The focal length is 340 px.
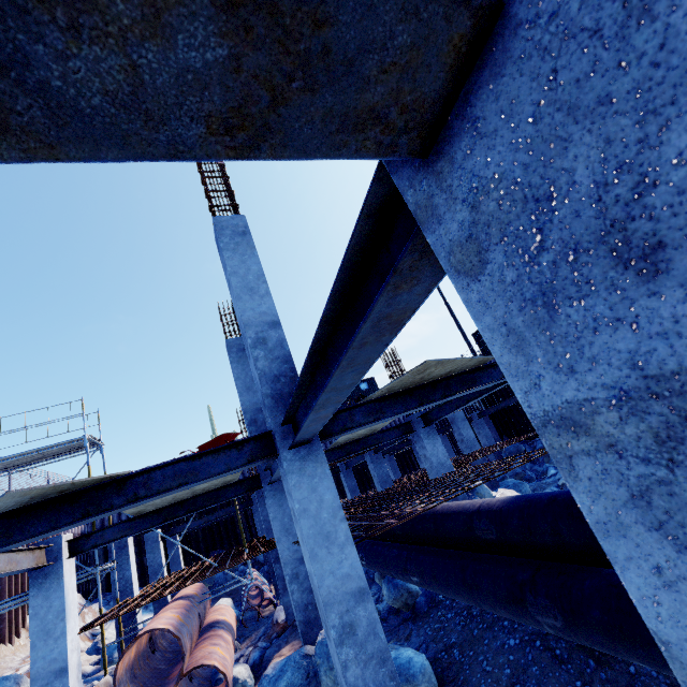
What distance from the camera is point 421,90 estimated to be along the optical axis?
0.76 m

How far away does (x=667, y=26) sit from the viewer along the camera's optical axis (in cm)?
47

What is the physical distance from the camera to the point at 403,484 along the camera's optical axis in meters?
13.0

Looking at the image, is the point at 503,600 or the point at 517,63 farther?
the point at 503,600

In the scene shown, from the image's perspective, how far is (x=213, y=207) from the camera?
21.8 ft

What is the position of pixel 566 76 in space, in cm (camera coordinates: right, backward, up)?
(39, -59, 46)

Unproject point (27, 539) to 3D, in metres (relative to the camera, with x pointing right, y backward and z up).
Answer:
(-3.56, -3.87, -2.21)

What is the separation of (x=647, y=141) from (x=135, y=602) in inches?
478

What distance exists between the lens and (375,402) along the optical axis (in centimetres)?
586

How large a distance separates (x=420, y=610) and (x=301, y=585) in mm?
2836

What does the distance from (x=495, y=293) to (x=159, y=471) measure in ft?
16.7

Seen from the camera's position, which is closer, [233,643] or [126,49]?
[126,49]

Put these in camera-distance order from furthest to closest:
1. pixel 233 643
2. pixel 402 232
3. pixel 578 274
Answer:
pixel 233 643 > pixel 402 232 > pixel 578 274

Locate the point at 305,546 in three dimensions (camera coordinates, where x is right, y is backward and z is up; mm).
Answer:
(-499, -4496, -2663)

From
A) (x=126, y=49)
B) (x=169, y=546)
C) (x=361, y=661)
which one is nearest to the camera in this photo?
(x=126, y=49)

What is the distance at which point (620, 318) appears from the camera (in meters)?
0.60

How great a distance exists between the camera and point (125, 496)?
4.40 meters

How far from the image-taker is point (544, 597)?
363 cm

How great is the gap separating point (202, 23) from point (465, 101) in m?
0.57

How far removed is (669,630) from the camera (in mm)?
630

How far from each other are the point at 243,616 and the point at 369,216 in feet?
58.6

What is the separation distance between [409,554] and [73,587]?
24.6 feet

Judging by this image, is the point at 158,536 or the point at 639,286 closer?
the point at 639,286
